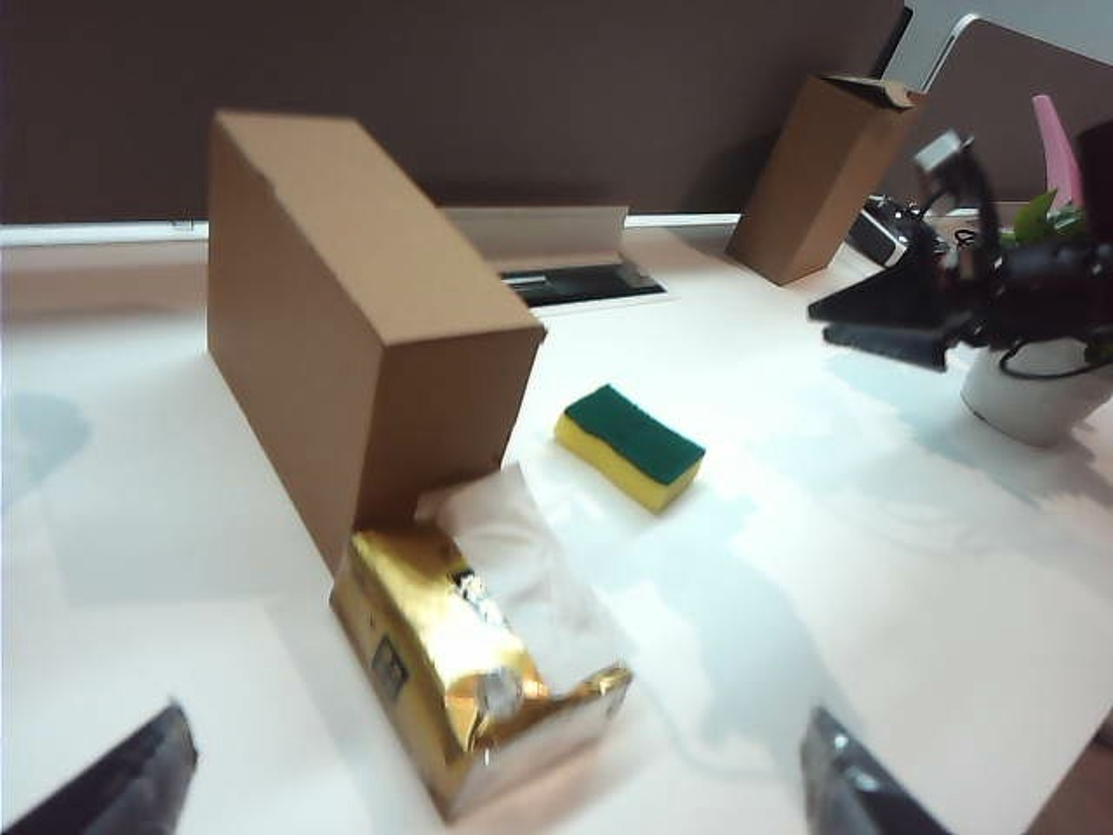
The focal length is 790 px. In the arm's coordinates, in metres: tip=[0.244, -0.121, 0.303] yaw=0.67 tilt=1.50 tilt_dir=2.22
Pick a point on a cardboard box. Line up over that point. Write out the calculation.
Cardboard box: pixel (373, 348)
Where the gripper would land: below the picture
Gap right in the picture: about -0.060 m
Gap up in the picture: about 0.256 m
Picture right, in the arm's axes = (cos(yaw), sin(yaw)) = (cos(0.67), sin(0.67)) = (0.784, 0.621)
Picture up, in the arm's axes = (-sin(yaw), cos(yaw)) = (-0.621, 0.784)
Move = gap right * picture right + gap up * picture up = -0.060 * (0.784, 0.621) + 0.256 * (-0.621, 0.784) = (-0.206, 0.163) m
Goal = tip + move = (0.244, -0.121) + (-0.206, 0.163) = (0.038, 0.042) m
Length of the move = sqrt((-0.206)^2 + 0.163^2) = 0.263 m
Lined up already (within 0.02 m)? 0.263 >= 0.02, so no
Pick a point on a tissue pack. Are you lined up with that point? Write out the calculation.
Tissue pack: pixel (480, 722)
Where the gripper would land: below the picture
Gap right in the picture: about 0.023 m
Gap up in the picture: about 0.162 m
Picture right, in the arm's axes = (cos(yaw), sin(yaw)) = (cos(0.67), sin(0.67)) = (0.784, 0.621)
Picture up, in the arm's axes = (-sin(yaw), cos(yaw)) = (-0.621, 0.784)
Move = gap right * picture right + gap up * picture up = 0.023 * (0.784, 0.621) + 0.162 * (-0.621, 0.784) = (-0.083, 0.141) m
Goal = tip + move = (0.244, -0.121) + (-0.083, 0.141) = (0.161, 0.020) m
Length of the move = sqrt((-0.083)^2 + 0.141^2) = 0.164 m
Lined up (within 0.02 m)? 0.164 >= 0.02, so no
